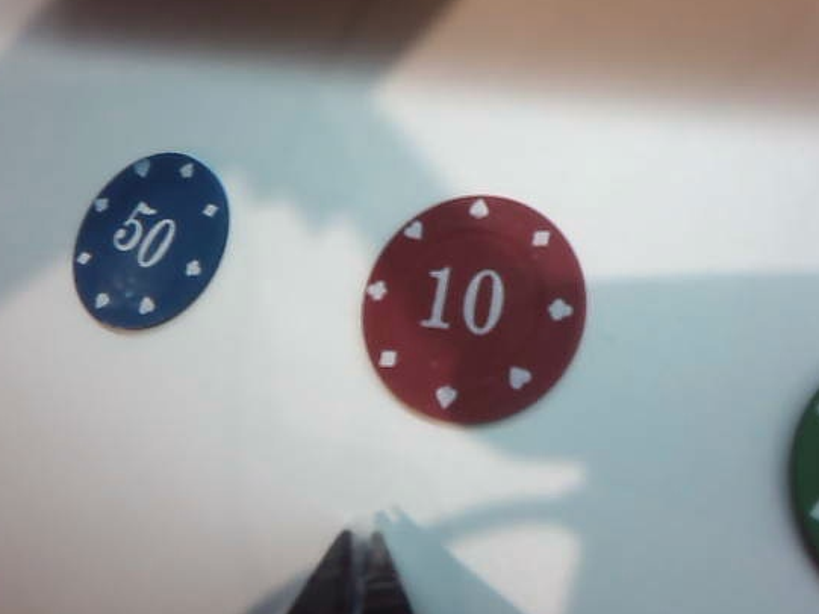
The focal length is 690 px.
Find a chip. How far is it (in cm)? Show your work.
Position in the image: (474, 291)
Opposite edges: (422, 413), (526, 206)
Apparent span = sqrt((526 - 422)^2 + (413 - 206)^2) = 232 px
Physical span: about 3.9 cm
Depth = focal length * physical span / apparent span = 690 * 3.9 / 232 = 11.6 cm
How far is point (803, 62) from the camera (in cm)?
10.7
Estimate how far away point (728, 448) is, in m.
0.096
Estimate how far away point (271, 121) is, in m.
0.144
